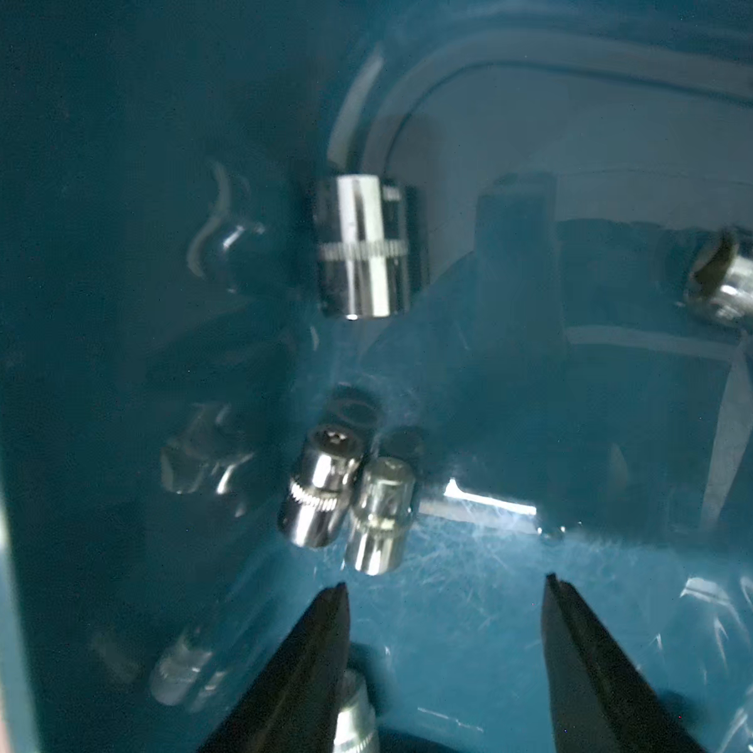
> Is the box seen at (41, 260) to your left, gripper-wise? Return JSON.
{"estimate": true}
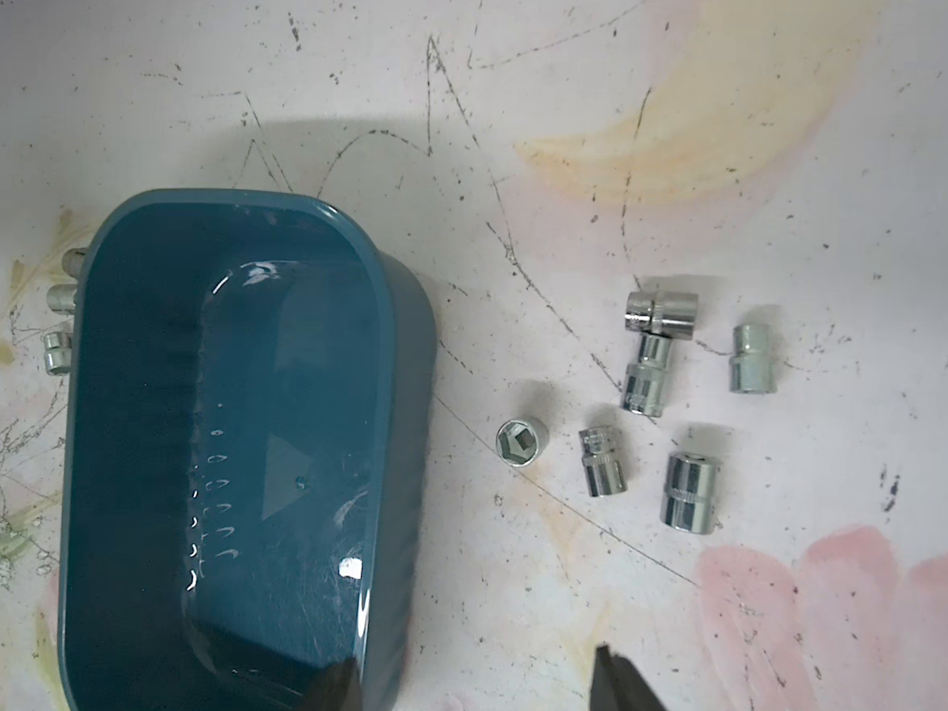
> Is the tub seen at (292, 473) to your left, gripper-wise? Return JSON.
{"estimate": true}
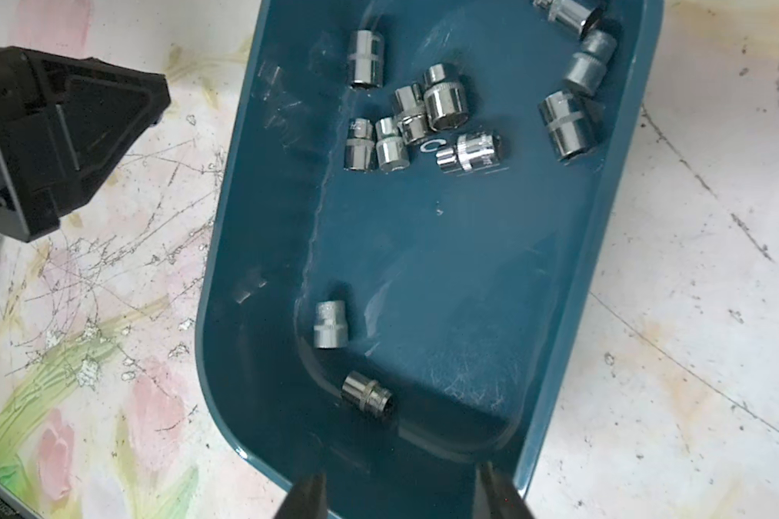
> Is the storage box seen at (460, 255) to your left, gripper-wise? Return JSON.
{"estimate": false}
